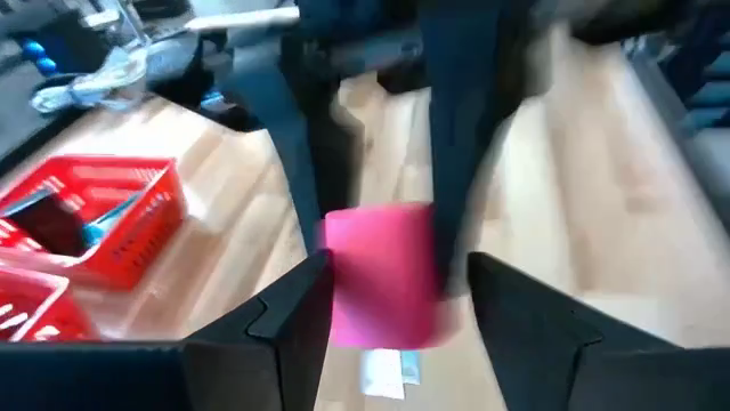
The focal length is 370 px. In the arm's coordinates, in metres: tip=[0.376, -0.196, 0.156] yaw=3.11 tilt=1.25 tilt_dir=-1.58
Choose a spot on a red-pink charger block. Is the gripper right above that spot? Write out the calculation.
Red-pink charger block: at (379, 239)
Spot straight below the gripper: (401, 272)
Error right in the picture ≈ -0.006 m
Error up in the picture ≈ 0.001 m
Picture right, in the arm's axes = (cos(yaw), sin(yaw)) = (cos(3.11), sin(3.11)) = (-1.000, 0.032)
Picture up, in the arm's axes = (-sin(yaw), cos(yaw)) = (-0.032, -1.000)
Move = error right × picture right + error up × picture up = -0.006 × (-1.000, 0.032) + 0.001 × (-0.032, -1.000) = (0.006, -0.001) m
Target = tip + move = (0.376, -0.196) + (0.006, -0.001) = (0.382, -0.197) m
Length of the move = √(0.006² + (-0.001)²) = 0.006 m
Lined up (within 0.02 m)? 0.006 < 0.02, so yes
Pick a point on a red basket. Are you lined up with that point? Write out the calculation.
Red basket: at (95, 182)
Spot straight below the gripper: (401, 272)
Error right in the picture ≈ -0.296 m
Error up in the picture ≈ 0.233 m
Picture right, in the arm's axes = (cos(yaw), sin(yaw)) = (cos(3.11), sin(3.11)) = (-1.000, 0.032)
Picture up, in the arm's axes = (-sin(yaw), cos(yaw)) = (-0.032, -1.000)
Move = error right × picture right + error up × picture up = -0.296 × (-1.000, 0.032) + 0.233 × (-0.032, -1.000) = (0.289, -0.242) m
Target = tip + move = (0.376, -0.196) + (0.289, -0.242) = (0.665, -0.438) m
Length of the move = √(0.289² + (-0.242)²) = 0.377 m
Lined up (within 0.02 m)? 0.377 ≥ 0.02, so no
